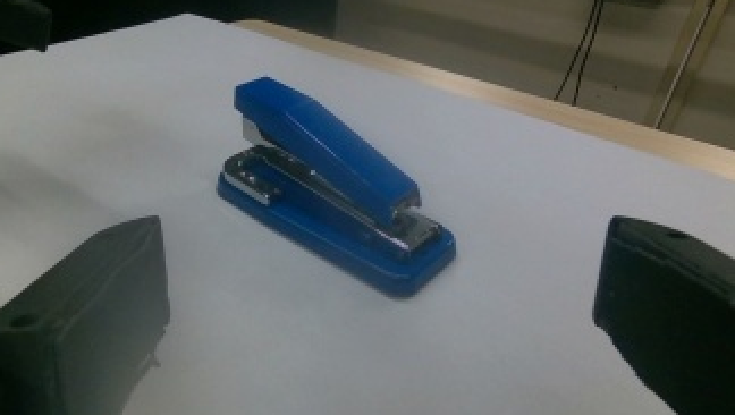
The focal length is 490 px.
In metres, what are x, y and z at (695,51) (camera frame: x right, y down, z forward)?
(0.779, -0.373, 1.219)

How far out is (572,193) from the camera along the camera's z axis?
0.973 ft

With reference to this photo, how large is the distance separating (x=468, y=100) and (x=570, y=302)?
0.720ft

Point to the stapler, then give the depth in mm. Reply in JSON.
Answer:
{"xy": [332, 178], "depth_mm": 232}

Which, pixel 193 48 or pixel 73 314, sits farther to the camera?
pixel 193 48

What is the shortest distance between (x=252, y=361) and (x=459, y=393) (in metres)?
0.077

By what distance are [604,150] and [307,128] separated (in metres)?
0.217

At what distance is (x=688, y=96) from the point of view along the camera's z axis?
1.267 m

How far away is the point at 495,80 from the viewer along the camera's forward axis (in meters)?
1.464

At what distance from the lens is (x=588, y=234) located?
0.868 feet

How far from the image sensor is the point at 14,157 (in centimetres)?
29.4

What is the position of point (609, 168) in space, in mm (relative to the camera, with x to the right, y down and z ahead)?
(154, -25, 324)

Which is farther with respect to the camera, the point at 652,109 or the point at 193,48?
the point at 652,109

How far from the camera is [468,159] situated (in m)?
0.323

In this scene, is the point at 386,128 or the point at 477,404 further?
the point at 386,128

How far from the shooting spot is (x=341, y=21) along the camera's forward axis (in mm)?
1653

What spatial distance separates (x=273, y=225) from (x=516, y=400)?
137 millimetres

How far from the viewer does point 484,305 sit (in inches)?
8.60
